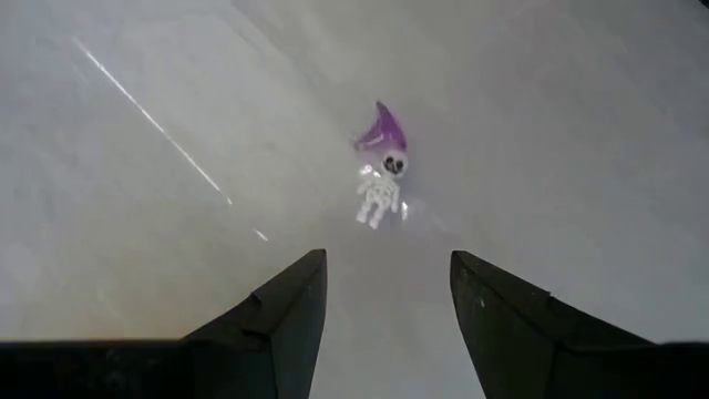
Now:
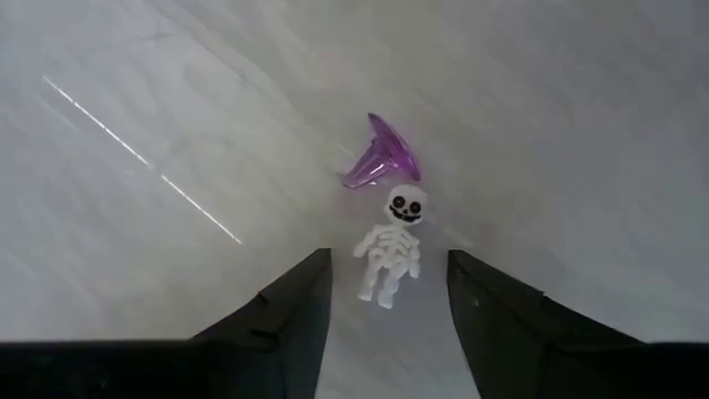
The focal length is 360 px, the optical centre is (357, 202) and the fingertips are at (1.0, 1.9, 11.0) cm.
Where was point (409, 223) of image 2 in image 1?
[394, 175]
